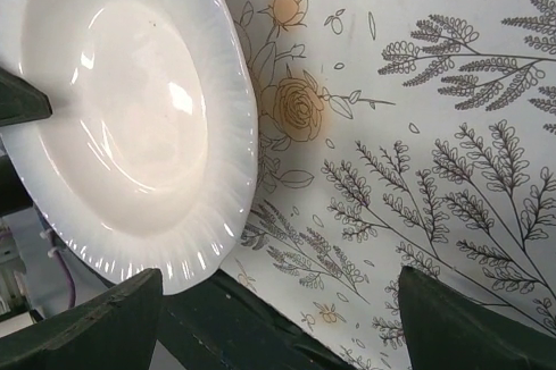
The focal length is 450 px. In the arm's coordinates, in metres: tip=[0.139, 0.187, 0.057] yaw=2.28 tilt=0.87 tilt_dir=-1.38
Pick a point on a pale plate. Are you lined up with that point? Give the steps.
Pale plate: pixel (139, 169)
Where the gripper would land if lowered vertically: (364, 230)
Gap right in the image: about -0.128 m
Gap up in the image: about -0.002 m
Image right, in the arm's axes = (cos(yaw), sin(yaw)) = (cos(2.28), sin(2.28)) = (-0.651, 0.759)
Image up, in the arm's axes = (-sin(yaw), cos(yaw)) = (-0.759, -0.651)
Move = gap right * image right + gap up * image up = -0.128 * (-0.651, 0.759) + (-0.002) * (-0.759, -0.651) = (0.085, -0.096) m
Target = tip + move = (0.139, 0.187) + (0.085, -0.096) = (0.224, 0.091) m
Length of the move = sqrt(0.085^2 + (-0.096)^2) = 0.128 m
Lined up (within 0.02 m)? 0.128 >= 0.02, so no
